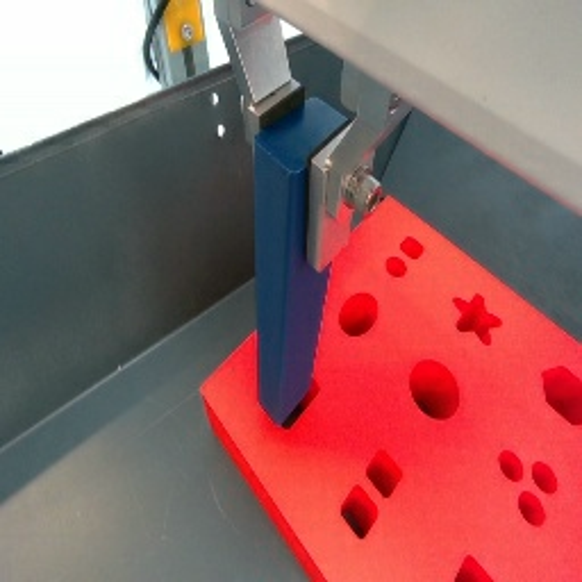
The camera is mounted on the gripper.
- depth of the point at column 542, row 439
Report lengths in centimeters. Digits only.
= 23.5
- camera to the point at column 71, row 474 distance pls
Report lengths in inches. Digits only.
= 10.6
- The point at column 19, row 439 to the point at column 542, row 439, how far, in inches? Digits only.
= 15.3
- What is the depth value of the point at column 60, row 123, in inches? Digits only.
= 12.4
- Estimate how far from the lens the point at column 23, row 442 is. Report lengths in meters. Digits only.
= 0.280
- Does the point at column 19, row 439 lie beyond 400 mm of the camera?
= no
